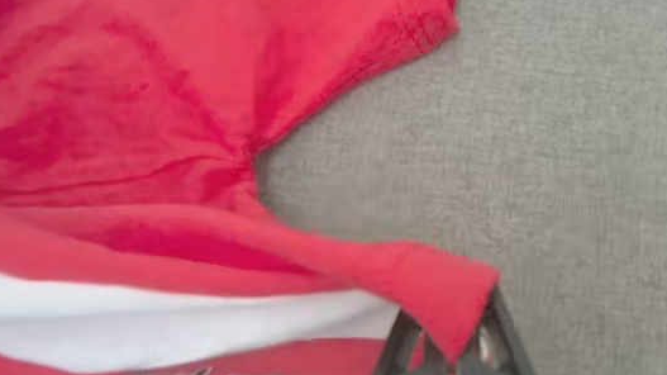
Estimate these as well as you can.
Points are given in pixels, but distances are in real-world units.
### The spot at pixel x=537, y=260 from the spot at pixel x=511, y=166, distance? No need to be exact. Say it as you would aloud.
Four centimetres

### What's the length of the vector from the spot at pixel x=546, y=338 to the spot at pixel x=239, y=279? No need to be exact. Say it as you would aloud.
Ten centimetres

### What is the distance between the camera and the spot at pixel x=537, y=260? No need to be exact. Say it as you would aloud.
Twenty centimetres

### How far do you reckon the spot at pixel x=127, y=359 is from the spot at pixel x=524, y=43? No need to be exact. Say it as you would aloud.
Eighteen centimetres

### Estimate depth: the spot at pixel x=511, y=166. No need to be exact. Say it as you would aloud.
Twenty-two centimetres

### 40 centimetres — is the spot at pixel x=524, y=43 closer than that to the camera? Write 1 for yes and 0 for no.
1

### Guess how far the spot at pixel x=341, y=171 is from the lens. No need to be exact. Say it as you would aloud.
Twenty-four centimetres

